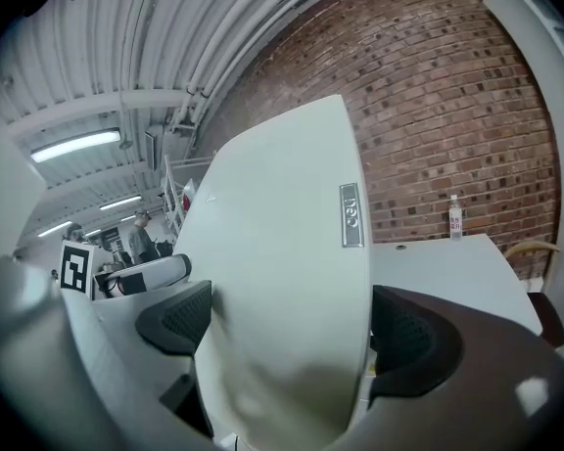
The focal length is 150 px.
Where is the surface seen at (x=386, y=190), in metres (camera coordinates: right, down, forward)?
(0.573, -0.190, 0.694)

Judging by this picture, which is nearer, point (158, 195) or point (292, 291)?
point (292, 291)

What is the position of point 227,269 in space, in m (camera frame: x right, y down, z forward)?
(-0.039, 0.032, 0.102)

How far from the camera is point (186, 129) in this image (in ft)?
5.594

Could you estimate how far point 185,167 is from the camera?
1.451 meters

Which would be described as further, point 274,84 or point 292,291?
point 274,84

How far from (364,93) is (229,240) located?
98.4cm

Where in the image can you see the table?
(446, 264)

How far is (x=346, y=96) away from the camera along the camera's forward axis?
0.631 m

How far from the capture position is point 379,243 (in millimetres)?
812

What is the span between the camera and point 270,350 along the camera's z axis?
67mm

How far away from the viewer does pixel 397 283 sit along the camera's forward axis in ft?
1.584

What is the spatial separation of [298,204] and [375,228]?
90.4 cm

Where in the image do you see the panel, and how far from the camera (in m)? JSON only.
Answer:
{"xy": [290, 293], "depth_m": 0.075}

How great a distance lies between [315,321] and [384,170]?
873mm

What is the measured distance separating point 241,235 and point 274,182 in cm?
4.6

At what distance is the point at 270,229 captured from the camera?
3.81 inches

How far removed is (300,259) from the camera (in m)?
0.080

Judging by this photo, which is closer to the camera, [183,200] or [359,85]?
[359,85]
